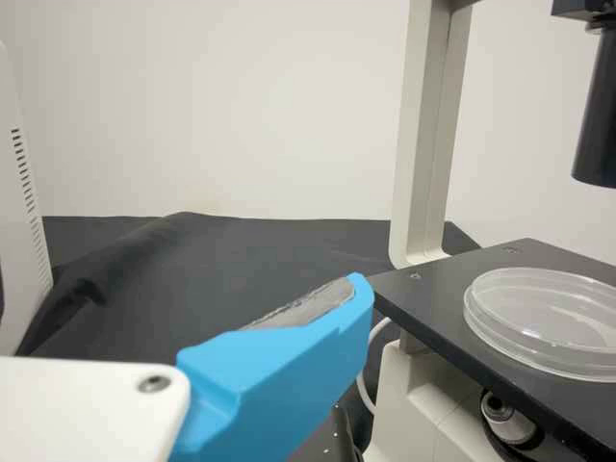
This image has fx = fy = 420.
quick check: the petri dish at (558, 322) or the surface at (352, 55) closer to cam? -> petri dish at (558, 322)
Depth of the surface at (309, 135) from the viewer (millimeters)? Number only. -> 875
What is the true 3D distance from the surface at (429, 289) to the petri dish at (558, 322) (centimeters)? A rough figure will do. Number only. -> 7
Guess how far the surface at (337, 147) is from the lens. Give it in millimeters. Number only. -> 880
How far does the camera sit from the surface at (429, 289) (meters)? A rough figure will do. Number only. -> 0.26
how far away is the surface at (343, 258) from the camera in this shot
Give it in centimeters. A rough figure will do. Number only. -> 73
